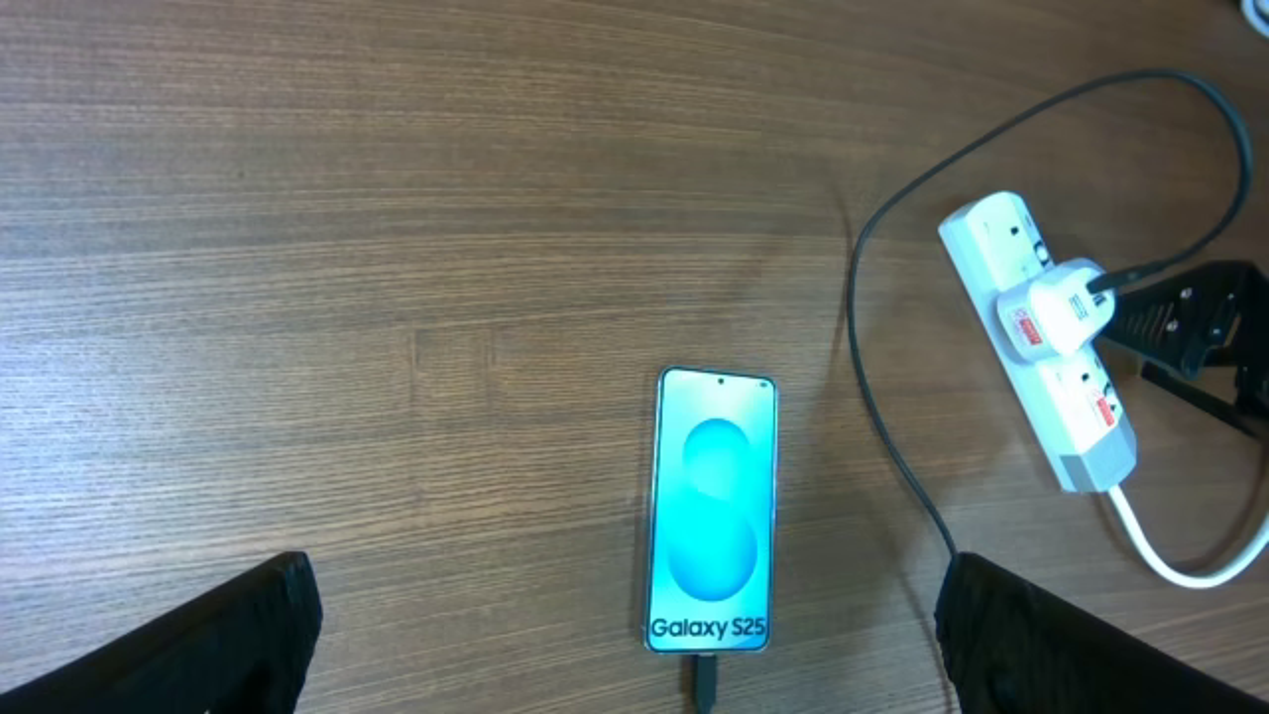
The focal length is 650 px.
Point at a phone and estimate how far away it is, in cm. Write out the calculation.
Location: (710, 552)
Opposite edges: (706, 651), (717, 372)
Size in the image = sqrt((717 - 706)^2 + (651 - 372)^2) = 279 px
True size: about 14.5 cm
Depth = focal length * true size / size in the image = 650 * 14.5 / 279 = 33.8 cm
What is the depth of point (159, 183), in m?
0.286
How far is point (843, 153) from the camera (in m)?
0.415
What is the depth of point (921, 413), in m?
0.406
